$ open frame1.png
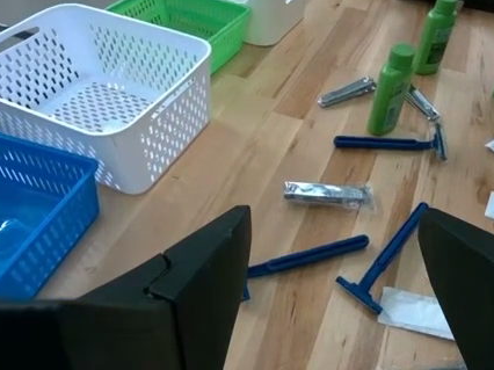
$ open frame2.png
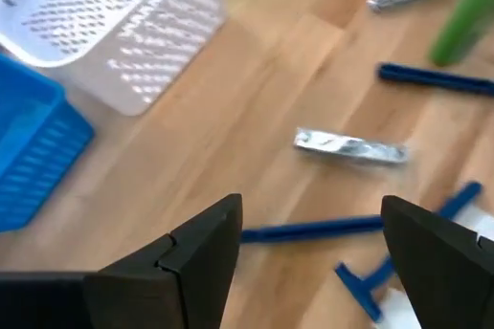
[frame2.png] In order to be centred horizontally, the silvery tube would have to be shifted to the left.
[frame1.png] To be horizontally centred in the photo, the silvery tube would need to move left.
